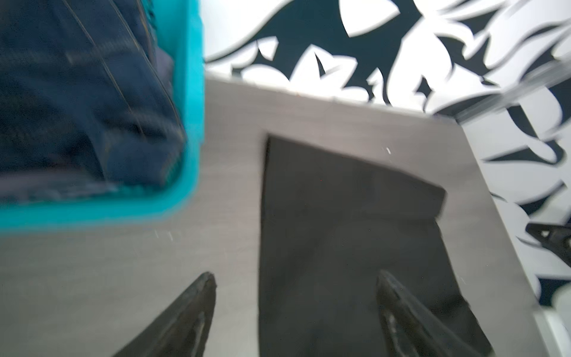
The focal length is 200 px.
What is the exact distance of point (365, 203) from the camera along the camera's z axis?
1.248 feet

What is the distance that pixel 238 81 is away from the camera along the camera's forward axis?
0.356 metres

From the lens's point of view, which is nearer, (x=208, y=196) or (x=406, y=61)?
(x=208, y=196)

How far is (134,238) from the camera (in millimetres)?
222

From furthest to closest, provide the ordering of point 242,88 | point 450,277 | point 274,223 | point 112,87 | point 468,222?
point 468,222
point 450,277
point 242,88
point 274,223
point 112,87

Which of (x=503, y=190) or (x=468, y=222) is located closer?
(x=468, y=222)

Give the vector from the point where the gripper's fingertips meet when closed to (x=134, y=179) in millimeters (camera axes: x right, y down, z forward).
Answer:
(-118, -45, 55)

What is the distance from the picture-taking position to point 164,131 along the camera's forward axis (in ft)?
0.504

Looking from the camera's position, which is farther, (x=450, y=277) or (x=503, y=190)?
(x=503, y=190)

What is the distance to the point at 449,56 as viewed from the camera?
1.433ft

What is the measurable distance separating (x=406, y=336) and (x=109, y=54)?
31.6cm

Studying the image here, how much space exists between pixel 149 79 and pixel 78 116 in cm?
9.5

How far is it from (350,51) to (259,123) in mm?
216

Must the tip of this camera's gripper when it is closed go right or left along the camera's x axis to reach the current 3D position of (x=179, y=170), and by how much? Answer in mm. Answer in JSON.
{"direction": "left", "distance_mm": 96}

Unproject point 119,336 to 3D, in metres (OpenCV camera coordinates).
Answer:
(-0.168, 0.150, 0.194)

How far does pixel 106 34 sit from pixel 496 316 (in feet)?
2.600

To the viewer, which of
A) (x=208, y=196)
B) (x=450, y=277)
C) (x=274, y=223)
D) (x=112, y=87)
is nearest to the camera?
(x=112, y=87)

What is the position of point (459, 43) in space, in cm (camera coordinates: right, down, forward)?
(34.2, -24.4, 41.0)

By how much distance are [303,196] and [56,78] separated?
30.0 centimetres

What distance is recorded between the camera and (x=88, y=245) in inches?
8.07

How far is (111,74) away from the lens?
200 mm

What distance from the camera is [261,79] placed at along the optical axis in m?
0.396

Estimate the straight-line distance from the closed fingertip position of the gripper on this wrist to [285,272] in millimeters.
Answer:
201

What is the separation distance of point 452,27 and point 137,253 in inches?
23.32

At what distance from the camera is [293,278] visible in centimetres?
28.0

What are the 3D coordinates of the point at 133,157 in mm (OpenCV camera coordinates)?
(-111, -9, 140)

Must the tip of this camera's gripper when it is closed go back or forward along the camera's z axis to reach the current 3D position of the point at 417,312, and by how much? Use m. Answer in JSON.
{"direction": "back", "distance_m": 0.026}
